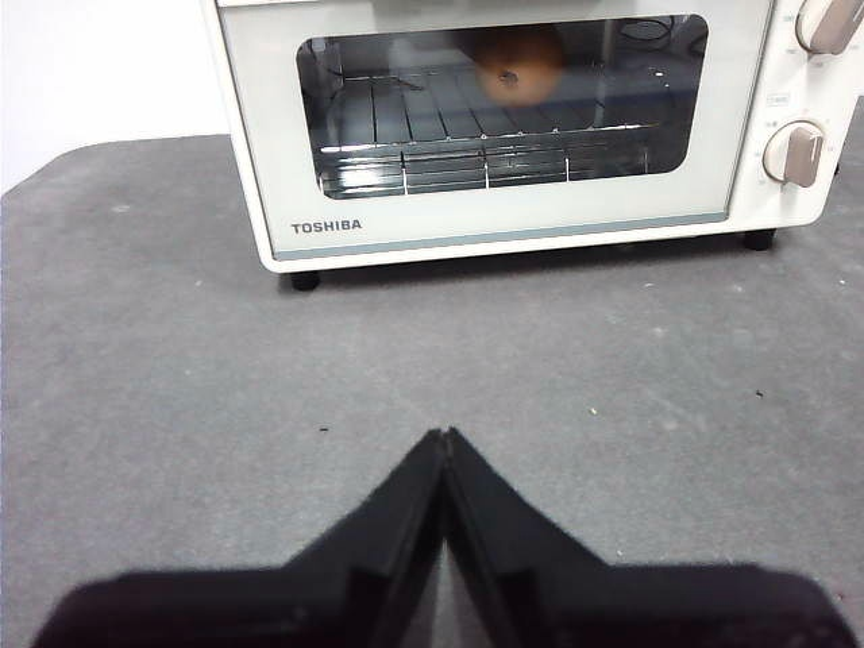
To line the gripper up with the oven, it needs to move 7 cm to the right.
In the eye-in-hand camera, the up/down gap between the gripper's aim and the oven is 4 cm up.
The oven lies ahead of the gripper tips, along the gripper axis, by 27 cm.
